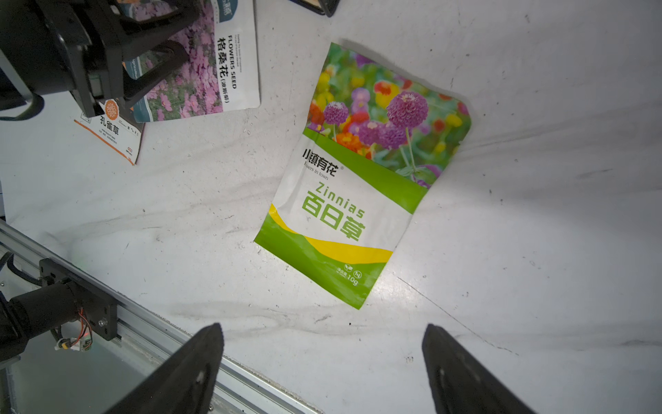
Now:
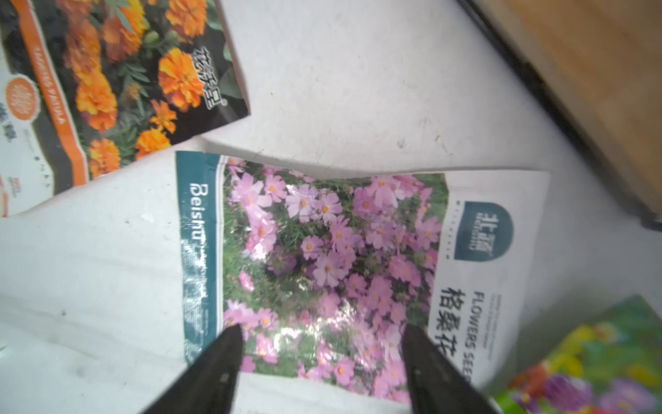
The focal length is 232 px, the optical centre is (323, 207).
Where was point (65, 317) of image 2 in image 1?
[145, 212]
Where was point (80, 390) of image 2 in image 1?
[160, 248]
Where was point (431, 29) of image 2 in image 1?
out of view
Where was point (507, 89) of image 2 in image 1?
out of view
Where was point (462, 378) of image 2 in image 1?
on the gripper
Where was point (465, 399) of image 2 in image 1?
on the gripper
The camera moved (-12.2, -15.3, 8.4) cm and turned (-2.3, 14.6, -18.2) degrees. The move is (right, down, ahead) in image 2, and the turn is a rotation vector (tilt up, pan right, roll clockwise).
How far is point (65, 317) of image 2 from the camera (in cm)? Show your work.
Same point in image 1: (145, 212)
Lens distortion: small, but non-square pixels can throw off triangulation
Depth: about 14.7 cm
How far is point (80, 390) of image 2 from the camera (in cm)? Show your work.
Same point in image 1: (160, 248)
Lens distortion: small, but non-square pixels can throw off triangulation
Depth: about 15.2 cm
